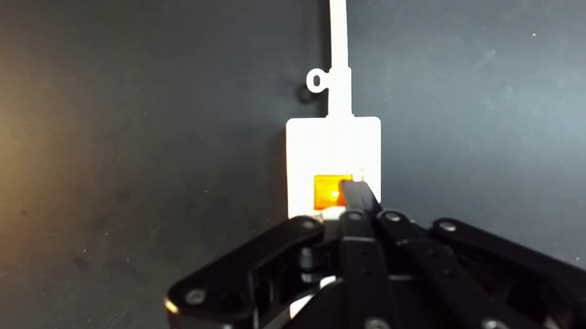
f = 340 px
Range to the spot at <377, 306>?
approximately 7 cm
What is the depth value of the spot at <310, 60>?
approximately 21 cm
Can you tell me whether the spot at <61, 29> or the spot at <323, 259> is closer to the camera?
the spot at <323, 259>
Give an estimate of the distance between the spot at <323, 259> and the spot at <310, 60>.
approximately 13 cm
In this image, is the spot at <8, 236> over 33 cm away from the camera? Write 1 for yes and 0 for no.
0
